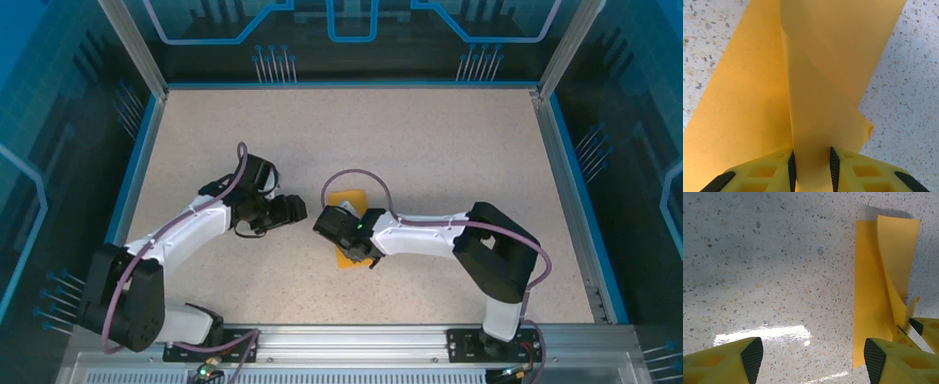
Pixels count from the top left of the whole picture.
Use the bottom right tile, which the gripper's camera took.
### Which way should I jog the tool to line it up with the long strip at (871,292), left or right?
Right.

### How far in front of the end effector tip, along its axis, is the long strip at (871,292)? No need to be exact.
11 cm.

